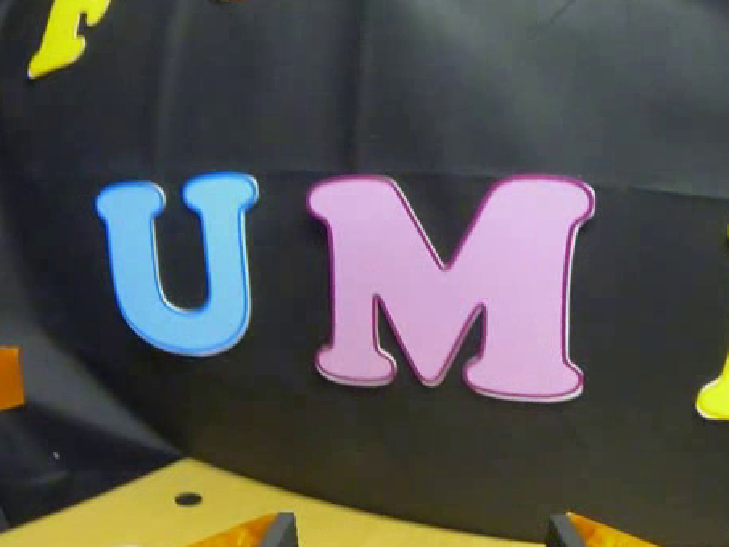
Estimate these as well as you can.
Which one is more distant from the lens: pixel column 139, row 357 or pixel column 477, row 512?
pixel column 139, row 357
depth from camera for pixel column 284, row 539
approximately 4.9 inches
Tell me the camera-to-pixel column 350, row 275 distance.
approximately 26.2 inches
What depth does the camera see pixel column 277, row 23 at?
approximately 25.7 inches
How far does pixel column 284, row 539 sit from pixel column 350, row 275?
approximately 21.5 inches
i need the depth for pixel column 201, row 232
approximately 29.1 inches
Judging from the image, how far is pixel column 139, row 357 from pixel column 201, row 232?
approximately 12.0 inches
